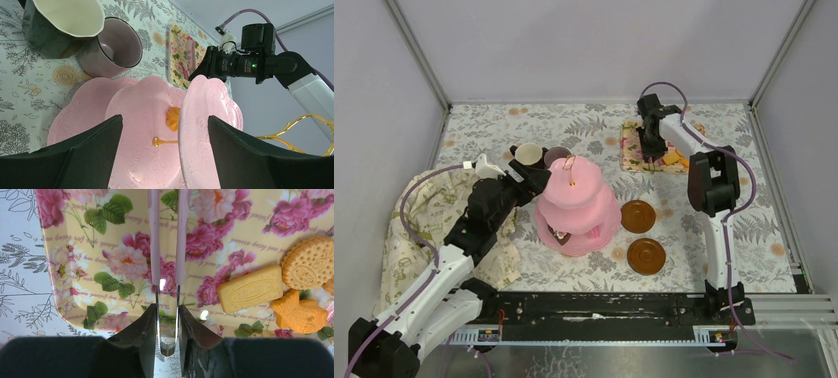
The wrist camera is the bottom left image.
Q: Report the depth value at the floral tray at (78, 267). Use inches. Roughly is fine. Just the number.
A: 6
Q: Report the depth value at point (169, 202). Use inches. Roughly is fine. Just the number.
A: 5
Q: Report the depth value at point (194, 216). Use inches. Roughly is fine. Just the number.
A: 5
